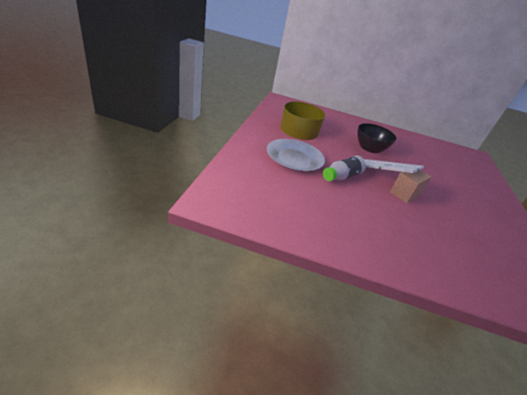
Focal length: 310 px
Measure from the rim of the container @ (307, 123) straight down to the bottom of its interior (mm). 59
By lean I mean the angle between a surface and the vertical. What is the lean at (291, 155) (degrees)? 90
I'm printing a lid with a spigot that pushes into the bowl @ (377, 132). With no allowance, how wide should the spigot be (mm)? 108
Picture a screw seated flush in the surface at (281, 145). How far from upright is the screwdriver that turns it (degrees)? 21
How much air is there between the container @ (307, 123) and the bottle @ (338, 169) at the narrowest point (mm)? 144
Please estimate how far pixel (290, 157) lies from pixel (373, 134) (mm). 318
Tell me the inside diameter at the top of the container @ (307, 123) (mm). 117
